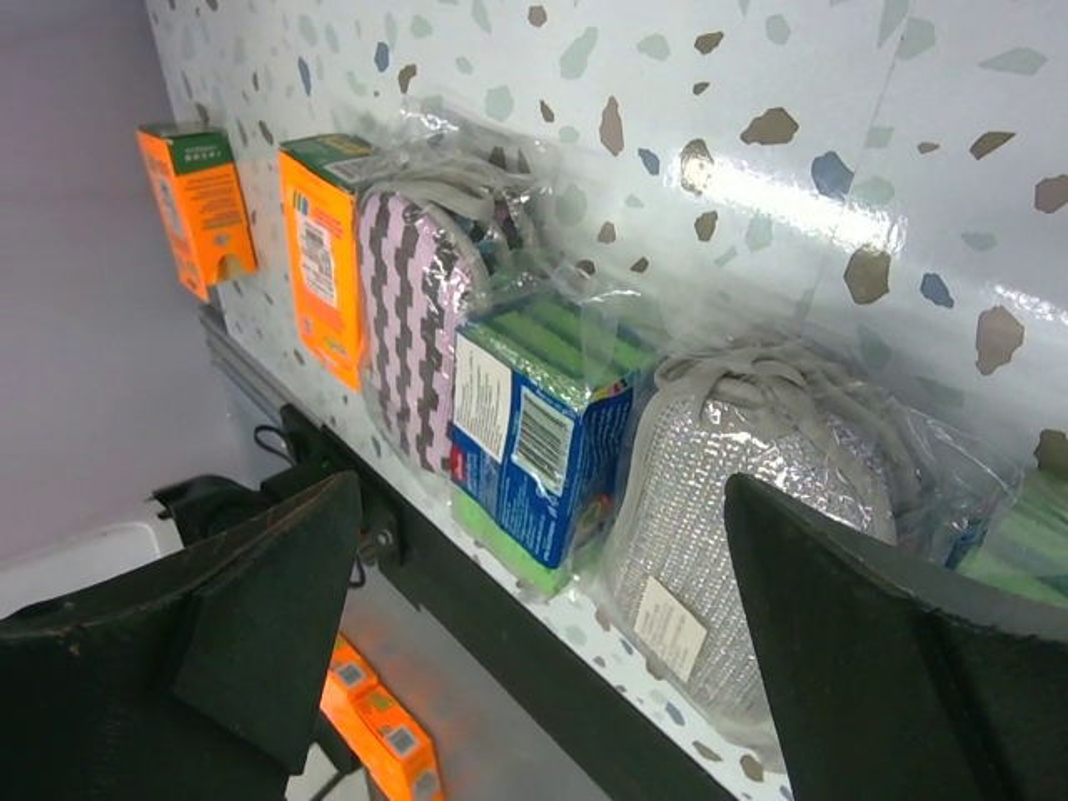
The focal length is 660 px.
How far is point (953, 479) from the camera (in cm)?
17.4
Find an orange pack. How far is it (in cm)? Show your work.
Location: (187, 157)
Edge pixels: (178, 124), (224, 279)
Span in pixels = √((224 − 178)² + (279 − 124)²) = 162 px
Actual span ≈ 12.2 cm
Depth = focal length × actual span / span in pixels = 660 × 12.2 / 162 = 49.7 cm
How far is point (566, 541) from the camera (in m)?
0.28
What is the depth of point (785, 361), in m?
0.20
